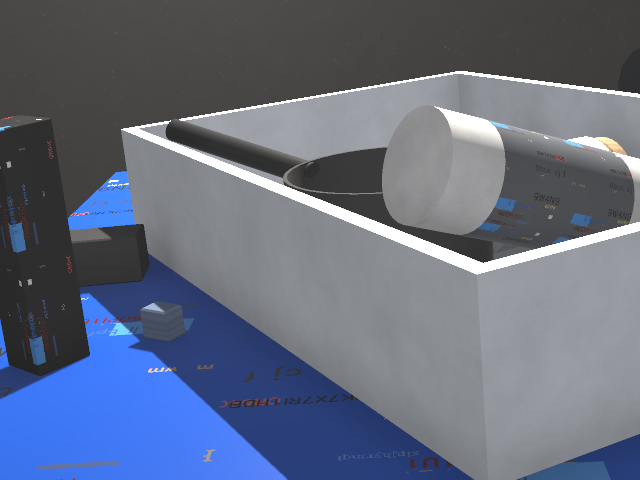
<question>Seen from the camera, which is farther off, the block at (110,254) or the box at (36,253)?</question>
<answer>The block</answer>
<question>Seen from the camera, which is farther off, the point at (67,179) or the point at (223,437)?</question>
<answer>The point at (67,179)</answer>
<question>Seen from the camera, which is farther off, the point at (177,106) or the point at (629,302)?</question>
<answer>The point at (177,106)</answer>
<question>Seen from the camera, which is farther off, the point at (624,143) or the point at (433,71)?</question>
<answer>The point at (433,71)</answer>
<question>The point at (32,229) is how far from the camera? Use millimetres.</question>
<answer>757 millimeters</answer>
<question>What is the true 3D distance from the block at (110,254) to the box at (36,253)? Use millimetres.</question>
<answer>203 millimeters</answer>
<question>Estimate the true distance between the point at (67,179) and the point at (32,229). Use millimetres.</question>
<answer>2624 millimeters</answer>
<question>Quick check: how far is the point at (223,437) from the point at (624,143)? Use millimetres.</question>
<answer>516 millimeters</answer>
